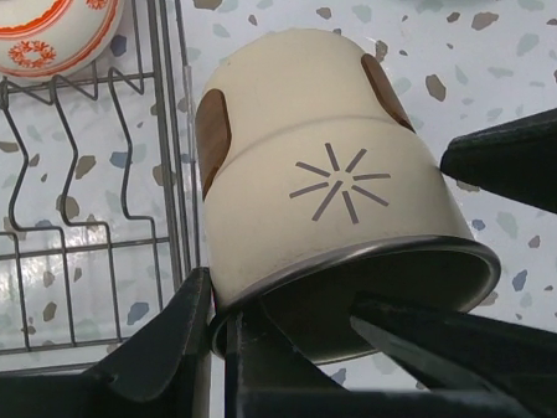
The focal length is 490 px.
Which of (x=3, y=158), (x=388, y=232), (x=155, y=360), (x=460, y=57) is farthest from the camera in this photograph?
(x=460, y=57)

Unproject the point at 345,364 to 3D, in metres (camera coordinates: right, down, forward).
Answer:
(0.046, 0.108, 0.341)

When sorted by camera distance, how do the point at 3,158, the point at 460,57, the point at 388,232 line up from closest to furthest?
the point at 388,232
the point at 3,158
the point at 460,57

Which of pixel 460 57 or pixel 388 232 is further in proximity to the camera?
pixel 460 57

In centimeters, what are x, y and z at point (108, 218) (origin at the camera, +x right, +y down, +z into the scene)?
(-11.9, 0.7, 33.1)

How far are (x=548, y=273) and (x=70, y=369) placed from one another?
34.4 centimetres

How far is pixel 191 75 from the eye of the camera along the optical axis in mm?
337

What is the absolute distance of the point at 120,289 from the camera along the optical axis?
0.331 meters

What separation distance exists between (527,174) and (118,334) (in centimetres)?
28.6

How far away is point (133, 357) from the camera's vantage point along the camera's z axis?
3.12 inches

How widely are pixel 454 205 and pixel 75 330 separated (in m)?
0.289

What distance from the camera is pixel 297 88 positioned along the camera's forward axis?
132 mm

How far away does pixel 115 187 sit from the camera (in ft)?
1.089

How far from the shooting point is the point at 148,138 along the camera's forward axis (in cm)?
33.4

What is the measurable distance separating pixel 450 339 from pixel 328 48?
9.0 centimetres

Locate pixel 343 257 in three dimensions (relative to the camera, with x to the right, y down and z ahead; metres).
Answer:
(0.013, 0.010, 0.101)

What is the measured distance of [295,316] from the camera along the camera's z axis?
0.521 feet

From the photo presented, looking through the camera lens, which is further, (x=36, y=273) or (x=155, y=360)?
(x=36, y=273)

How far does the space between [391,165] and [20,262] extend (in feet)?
0.977

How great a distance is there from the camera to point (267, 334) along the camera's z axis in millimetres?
93

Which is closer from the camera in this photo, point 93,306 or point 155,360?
point 155,360

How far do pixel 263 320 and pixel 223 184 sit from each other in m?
0.042

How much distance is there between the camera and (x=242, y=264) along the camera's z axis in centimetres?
11.3
